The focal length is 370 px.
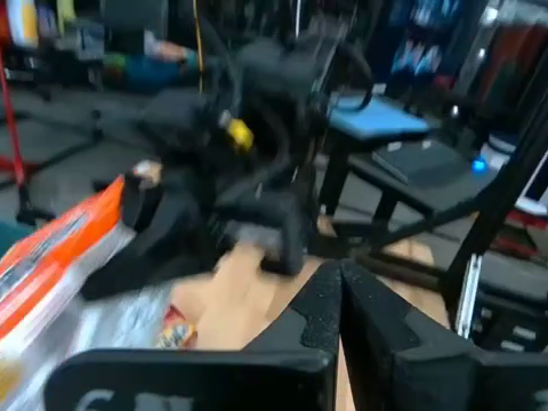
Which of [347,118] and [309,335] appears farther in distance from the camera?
[347,118]

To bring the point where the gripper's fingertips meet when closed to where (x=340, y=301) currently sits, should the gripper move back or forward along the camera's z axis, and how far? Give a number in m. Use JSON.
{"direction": "back", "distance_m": 0.031}

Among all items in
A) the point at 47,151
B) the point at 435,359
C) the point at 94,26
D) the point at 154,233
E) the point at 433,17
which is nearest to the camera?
the point at 435,359

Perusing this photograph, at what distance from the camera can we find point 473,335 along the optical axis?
0.763 metres

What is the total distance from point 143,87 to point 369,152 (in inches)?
53.59

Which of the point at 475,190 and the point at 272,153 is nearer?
the point at 272,153

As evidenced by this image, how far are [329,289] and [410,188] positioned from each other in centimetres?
101.3

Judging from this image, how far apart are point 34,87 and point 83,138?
111.1 centimetres

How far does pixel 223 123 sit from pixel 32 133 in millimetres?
3123

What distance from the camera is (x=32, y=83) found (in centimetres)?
348.4

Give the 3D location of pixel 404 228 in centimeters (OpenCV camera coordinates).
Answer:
(25.7, 4.6, 70.9)

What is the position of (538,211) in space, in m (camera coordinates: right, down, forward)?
(2.032, 0.048, 2.677)

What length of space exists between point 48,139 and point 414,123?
2578 mm

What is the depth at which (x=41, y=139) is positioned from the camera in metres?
2.748

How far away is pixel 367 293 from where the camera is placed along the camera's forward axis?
79 mm

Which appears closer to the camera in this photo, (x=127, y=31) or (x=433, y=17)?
(x=433, y=17)

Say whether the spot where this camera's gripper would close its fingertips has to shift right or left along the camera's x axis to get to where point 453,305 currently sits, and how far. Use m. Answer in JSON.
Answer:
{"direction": "right", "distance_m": 0.342}

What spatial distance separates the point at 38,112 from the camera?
3.127 m

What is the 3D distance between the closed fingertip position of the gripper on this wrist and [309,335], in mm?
48

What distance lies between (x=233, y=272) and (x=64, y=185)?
6.674 ft

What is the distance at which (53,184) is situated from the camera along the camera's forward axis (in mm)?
2308

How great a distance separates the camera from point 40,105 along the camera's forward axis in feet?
10.654

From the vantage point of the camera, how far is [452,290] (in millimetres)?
722

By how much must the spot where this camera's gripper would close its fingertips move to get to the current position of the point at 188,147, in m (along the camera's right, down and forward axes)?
(-0.072, -0.057, 0.130)

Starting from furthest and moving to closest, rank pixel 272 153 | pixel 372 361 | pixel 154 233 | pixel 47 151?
pixel 47 151 > pixel 272 153 > pixel 154 233 > pixel 372 361

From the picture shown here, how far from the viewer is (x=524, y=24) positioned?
3054 millimetres

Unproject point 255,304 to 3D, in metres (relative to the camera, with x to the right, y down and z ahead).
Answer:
(-0.031, 0.166, 0.624)
